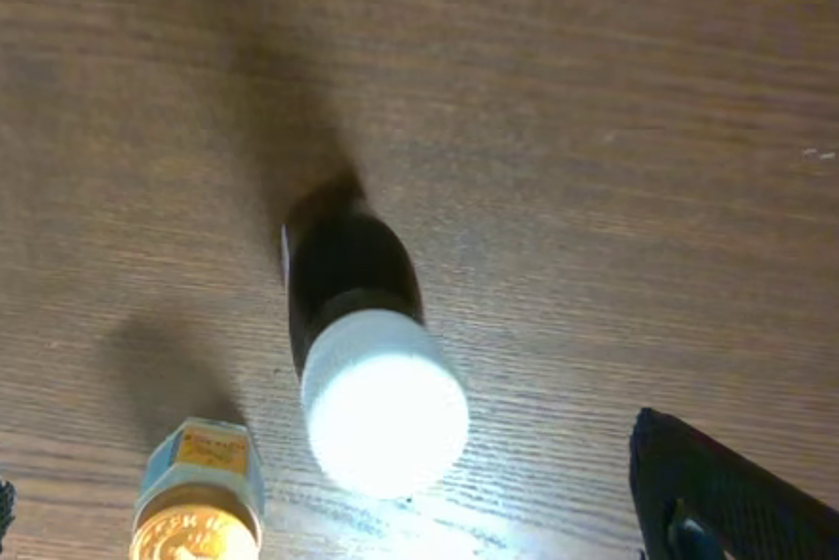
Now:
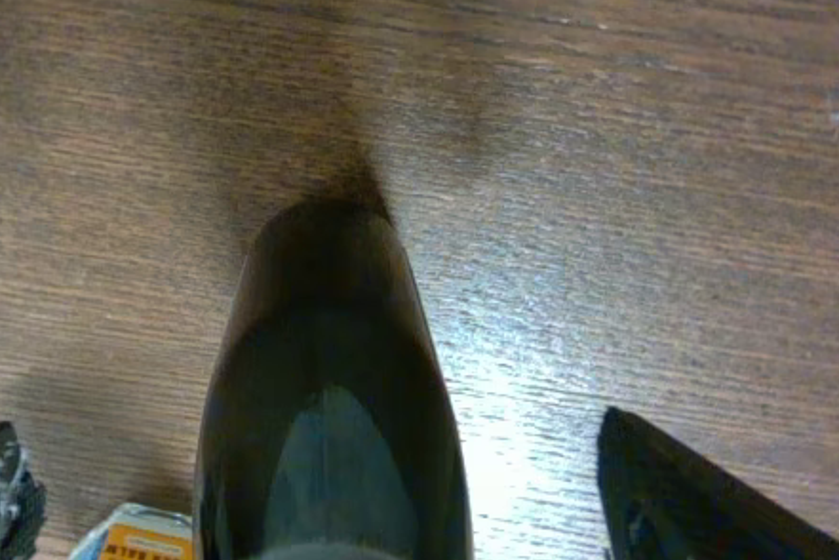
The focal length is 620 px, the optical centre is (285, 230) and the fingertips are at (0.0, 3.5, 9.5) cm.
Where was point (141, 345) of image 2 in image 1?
[207, 295]
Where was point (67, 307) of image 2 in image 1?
[157, 270]
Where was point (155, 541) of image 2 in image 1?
[214, 436]
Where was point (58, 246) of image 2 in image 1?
[155, 227]
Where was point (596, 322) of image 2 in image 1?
[493, 266]
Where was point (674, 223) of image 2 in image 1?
[532, 201]
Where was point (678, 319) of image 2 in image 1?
[542, 262]
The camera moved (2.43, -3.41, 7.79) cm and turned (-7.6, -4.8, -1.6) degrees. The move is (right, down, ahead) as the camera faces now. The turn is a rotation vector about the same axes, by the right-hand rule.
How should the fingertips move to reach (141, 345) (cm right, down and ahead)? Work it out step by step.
Match in image 1: (207, 295)
Lens distortion: small
Corrected for the turn = (207, 295) rotated by (7.6, 4.8, 1.6) degrees = (259, 211)
Parallax in y = 211 − 345 = -134 px
Pixels from centre = 211 − 230 = -19 px
Depth = (focal length × move down − pixels from centre × move ahead) ÷ parallax = (620 × (-3.41) − (-19) × 7.79) ÷ (-134) = (-2114.2 − (-148.01)) ÷ (-134) = -1966.19 ÷ (-134) = 14.7 cm
Right of the camera = (x − centre x) × depth ÷ focal length = (141 − 285) × 14.7 ÷ 620 = -3.4 cm
Down from the camera = (y − centre y) × depth ÷ focal length = (345 − 230) × 14.7 ÷ 620 = 2.7 cm
From the fingertips = (right, down, depth) − fingertips = (-3.4, 2.7, 14.7) − (0.0, 3.5, 9.5) = (-3.4, -0.8, 5.2) cm
Is that point where the fingertips would close? no
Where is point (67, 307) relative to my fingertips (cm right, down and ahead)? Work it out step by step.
Match in image 1: (157, 270)
Lens distortion: small
Corrected for the turn = (157, 270) rotated by (7.6, 4.8, 1.6) degrees = (210, 185)
Parallax in x = 210 − 67 = 143 px
Pixels from centre = 210 − 285 = -75 px
Depth = (focal length × move right − pixels from centre × move ahead) ÷ parallax = (620 × 2.43 − (-75) × 7.79) ÷ 143 = (1506.6 − (-584.25)) ÷ 143 = 2090.85 ÷ 143 = 14.6 cm
Right of the camera = (x − centre x) × depth ÷ focal length = (67 − 285) × 14.6 ÷ 620 = -5.1 cm
Down from the camera = (y − centre y) × depth ÷ focal length = (307 − 230) × 14.6 ÷ 620 = 1.8 cm
From the fingertips = (right, down, depth) − fingertips = (-5.1, 1.8, 14.6) − (0.0, 3.5, 9.5) = (-5.1, -1.7, 5.1) cm
Is that point where the fingertips would close? no
